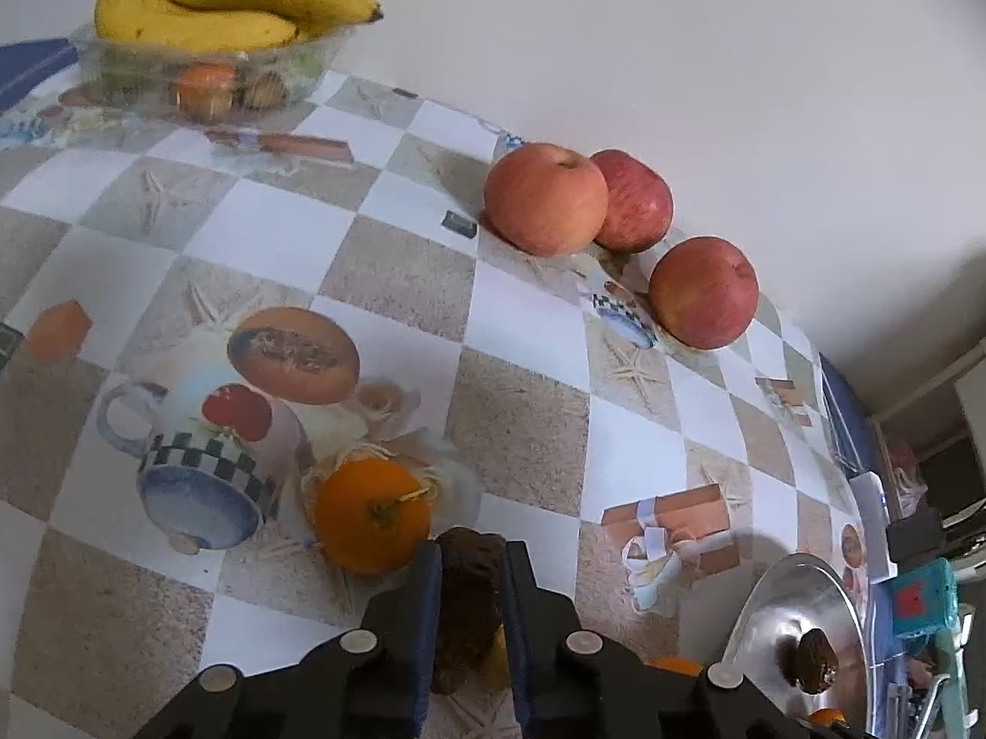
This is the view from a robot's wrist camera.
(1) Compared with the small orange at (371,508), does the dark brown fruit at (814,654) need the focus ring turned more toward minimum focus?
(a) no (b) yes
Solution: a
(2) Suppose the small orange at (371,508) and the dark brown fruit at (814,654) trade spots. Would the small orange at (371,508) then be the one farther left in the image?
(a) yes (b) no
Solution: b
(3) Scanning the photo from right to left, which object comes up first: the small orange at (371,508) or the dark brown fruit at (814,654)?
(a) the small orange (b) the dark brown fruit
Solution: b
(4) Someone ordered these by distance from the lens, farthest first: the dark brown fruit at (814,654), then the small orange at (371,508). Is that wrong or correct?
(a) wrong (b) correct
Solution: b
